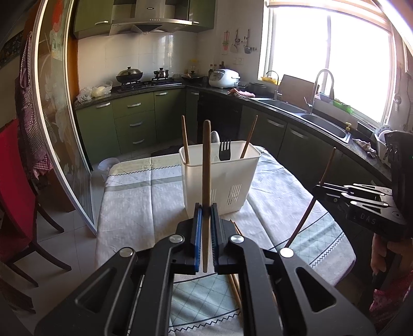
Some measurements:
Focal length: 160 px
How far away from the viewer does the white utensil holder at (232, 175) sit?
around 28.4 cm
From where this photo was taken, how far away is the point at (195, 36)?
around 179.6 cm
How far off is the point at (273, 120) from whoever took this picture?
around 95.7 cm
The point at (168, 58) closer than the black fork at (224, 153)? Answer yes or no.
no
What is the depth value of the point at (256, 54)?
around 135.4 cm
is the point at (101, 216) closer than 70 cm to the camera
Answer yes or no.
yes
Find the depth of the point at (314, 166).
around 79.2 cm
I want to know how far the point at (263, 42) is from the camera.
around 122.9 cm
